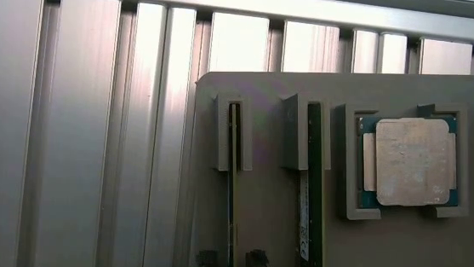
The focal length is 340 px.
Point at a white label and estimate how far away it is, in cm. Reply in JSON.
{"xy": [304, 204], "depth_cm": 16.2}
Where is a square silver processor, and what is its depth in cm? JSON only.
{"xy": [410, 163], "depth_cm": 16.5}
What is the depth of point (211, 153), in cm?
17.3
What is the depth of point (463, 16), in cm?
19.6
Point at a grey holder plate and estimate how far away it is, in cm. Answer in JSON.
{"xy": [268, 102], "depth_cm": 17.5}
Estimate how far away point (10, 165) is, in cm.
17.1
